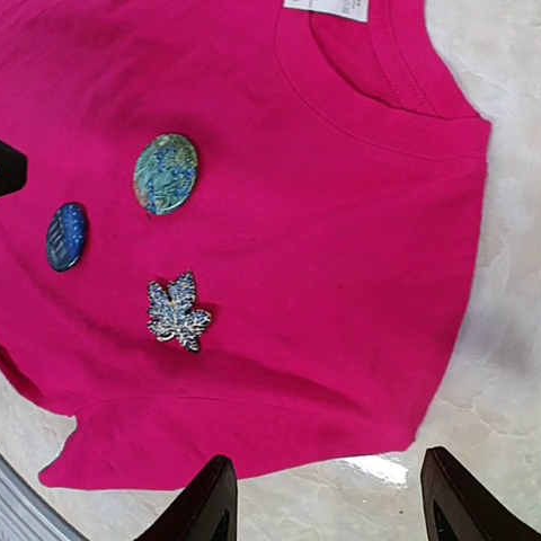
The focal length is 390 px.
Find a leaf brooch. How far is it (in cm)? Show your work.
Location: (178, 313)
Opposite edges: (179, 276), (179, 343)
Apparent size = 343 - 276 = 67 px
True size ≈ 3.4 cm
Depth = focal length * true size / apparent size = 390 * 3.4 / 67 = 19.8 cm
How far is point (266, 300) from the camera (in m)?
0.172
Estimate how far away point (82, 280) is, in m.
0.203
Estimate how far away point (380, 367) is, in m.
0.162
